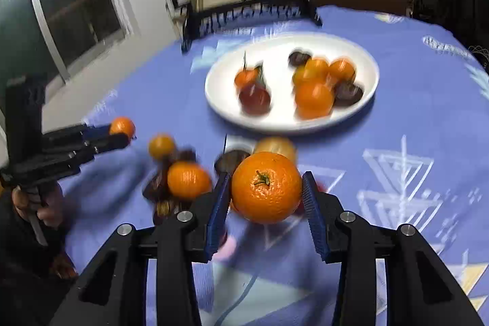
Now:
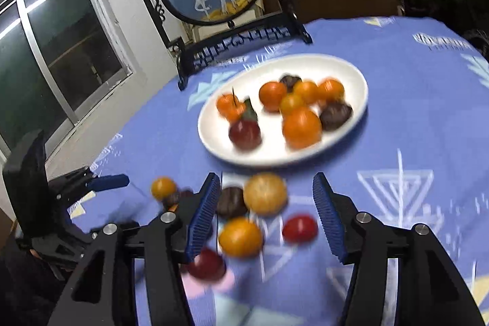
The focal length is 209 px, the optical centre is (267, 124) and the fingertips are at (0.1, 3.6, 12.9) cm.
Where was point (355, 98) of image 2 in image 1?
[365, 81]
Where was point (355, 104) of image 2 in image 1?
[365, 87]
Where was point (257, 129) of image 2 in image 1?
[268, 96]
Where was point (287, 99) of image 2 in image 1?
[300, 71]
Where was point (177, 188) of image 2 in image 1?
[177, 146]
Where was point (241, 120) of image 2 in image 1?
[254, 85]
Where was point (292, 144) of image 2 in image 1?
[302, 113]
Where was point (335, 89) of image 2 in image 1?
[348, 69]
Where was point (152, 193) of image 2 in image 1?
[150, 151]
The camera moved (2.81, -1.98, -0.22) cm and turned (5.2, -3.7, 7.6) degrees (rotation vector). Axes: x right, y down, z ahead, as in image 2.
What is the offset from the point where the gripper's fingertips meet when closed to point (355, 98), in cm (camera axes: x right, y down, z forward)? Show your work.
In image 1: (365, 81)
Lens distortion: too large to triangulate
Depth by eye: about 26.4 cm
Right of the camera: about 11.9 cm
Down from the camera: about -3.4 cm
From the fingertips = (right, down, depth) - fingertips = (11.9, -3.4, 26.4) - (0.1, 3.6, 12.9) = (11.8, -7.0, 13.5) cm
Would closing now pinch that exact spot? no
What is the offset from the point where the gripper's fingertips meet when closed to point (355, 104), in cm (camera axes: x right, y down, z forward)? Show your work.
In image 1: (365, 87)
Lens distortion: too large to triangulate
Depth by eye: about 24.9 cm
Right of the camera: about 11.2 cm
Down from the camera: about -2.5 cm
From the fingertips = (right, down, depth) - fingertips = (11.2, -2.5, 24.9) - (0.1, 3.6, 12.9) = (11.1, -6.1, 12.0) cm
Would closing now pinch that exact spot? no
